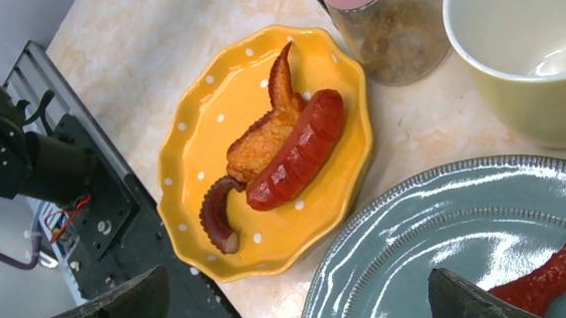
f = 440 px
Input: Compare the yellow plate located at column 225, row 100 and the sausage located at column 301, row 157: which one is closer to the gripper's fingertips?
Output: the sausage
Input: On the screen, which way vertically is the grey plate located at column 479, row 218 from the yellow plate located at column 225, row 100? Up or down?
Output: down
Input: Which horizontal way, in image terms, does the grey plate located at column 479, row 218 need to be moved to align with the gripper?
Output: left
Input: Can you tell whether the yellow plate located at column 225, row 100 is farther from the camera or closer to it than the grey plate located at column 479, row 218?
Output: farther
